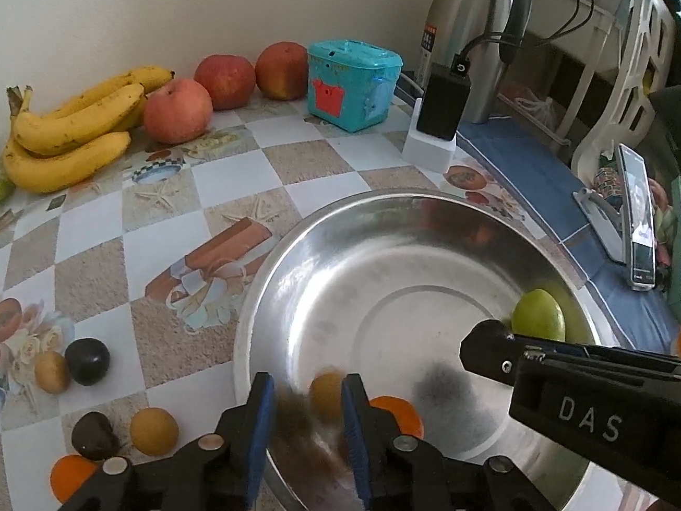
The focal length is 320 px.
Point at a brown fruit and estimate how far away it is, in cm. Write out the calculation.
Location: (325, 395)
Edge pixels: (322, 423), (328, 368)
Span in pixels = sqrt((328 - 322)^2 + (423 - 368)^2) = 55 px
True span ≈ 3.0 cm
Depth = focal length * true span / span in pixels = 320 * 3.0 / 55 = 17.5 cm
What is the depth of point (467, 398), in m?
0.169
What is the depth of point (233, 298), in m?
0.197
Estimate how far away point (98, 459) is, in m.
0.129
